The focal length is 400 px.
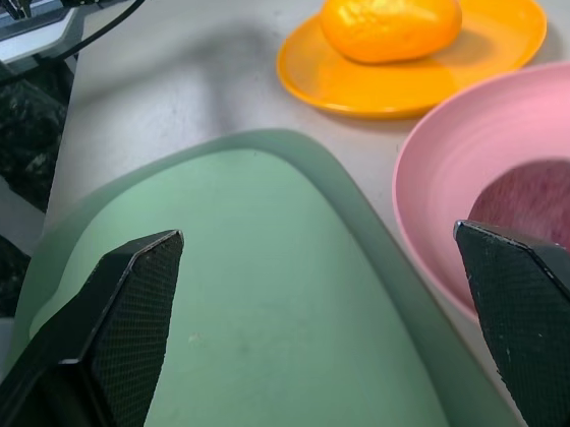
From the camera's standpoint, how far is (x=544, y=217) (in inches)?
6.15

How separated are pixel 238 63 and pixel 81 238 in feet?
0.737

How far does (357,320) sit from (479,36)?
10.15 inches

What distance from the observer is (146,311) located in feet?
0.247

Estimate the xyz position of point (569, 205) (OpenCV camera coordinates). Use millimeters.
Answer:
(106, -3, 149)

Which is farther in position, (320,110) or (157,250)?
(320,110)

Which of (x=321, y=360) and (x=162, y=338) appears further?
(x=321, y=360)

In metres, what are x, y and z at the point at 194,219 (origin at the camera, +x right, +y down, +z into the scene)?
(-0.055, 0.003, 0.244)

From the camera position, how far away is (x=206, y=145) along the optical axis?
11.82 inches

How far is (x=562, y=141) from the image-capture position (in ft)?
0.710

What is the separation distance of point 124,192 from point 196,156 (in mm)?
57

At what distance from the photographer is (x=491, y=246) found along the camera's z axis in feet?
0.283

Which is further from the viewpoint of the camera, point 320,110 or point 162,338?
point 320,110

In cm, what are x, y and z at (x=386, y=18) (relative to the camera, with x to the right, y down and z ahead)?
(7.3, -14.0, 28.9)

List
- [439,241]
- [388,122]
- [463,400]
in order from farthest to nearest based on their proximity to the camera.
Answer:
[388,122]
[439,241]
[463,400]

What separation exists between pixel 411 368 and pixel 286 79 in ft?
0.771

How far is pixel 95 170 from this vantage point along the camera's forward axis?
322 millimetres

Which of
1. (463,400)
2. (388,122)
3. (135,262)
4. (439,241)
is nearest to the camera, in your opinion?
(135,262)

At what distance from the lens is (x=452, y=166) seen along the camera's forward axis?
22.0 centimetres

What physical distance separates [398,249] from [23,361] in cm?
17.0

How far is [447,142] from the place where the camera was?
0.230m

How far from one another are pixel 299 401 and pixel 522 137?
0.185 metres

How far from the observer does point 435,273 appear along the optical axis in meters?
0.166
